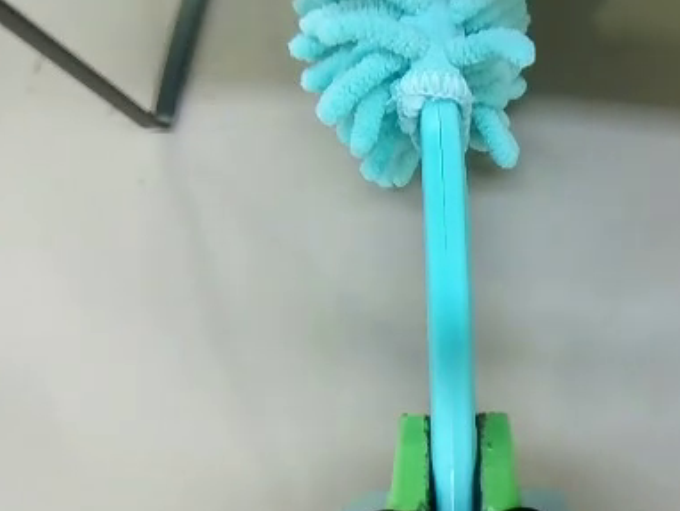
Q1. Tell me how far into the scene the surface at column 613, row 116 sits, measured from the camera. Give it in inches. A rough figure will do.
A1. 9

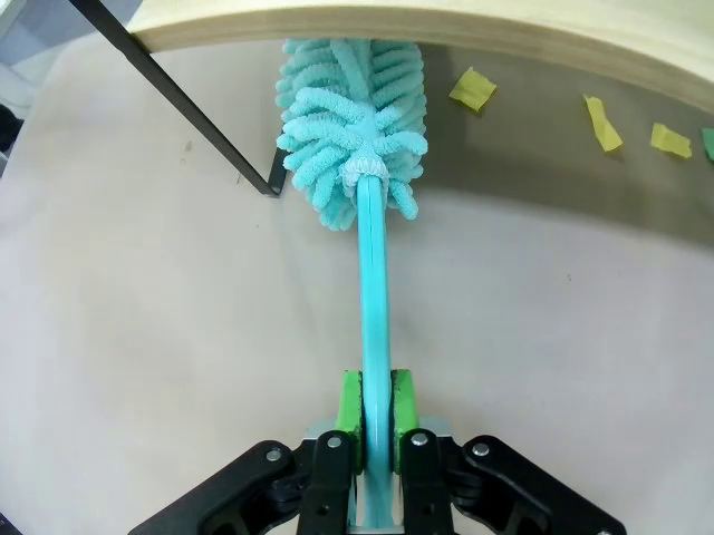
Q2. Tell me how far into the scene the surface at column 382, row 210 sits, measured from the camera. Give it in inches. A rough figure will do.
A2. 6

